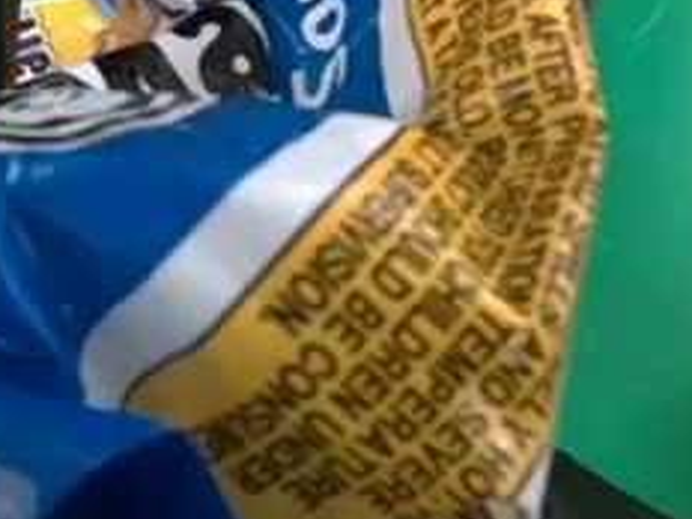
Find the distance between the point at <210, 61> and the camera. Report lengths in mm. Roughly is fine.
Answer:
The point at <210, 61> has a depth from the camera of 88 mm.
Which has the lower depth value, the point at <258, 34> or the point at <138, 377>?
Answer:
Of the point at <138, 377> and the point at <258, 34>, the one nearer the lens is the point at <138, 377>.
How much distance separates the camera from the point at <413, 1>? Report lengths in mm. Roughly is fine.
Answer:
The estimated depth of the point at <413, 1> from the camera is 76 mm.
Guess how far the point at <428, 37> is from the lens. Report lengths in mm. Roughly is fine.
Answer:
From where the picture was taken, the point at <428, 37> is about 75 mm away.
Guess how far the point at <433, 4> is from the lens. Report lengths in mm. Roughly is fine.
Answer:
The estimated depth of the point at <433, 4> from the camera is 75 mm.
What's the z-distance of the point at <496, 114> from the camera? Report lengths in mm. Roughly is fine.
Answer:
The camera's distance to the point at <496, 114> comes out to 70 mm.
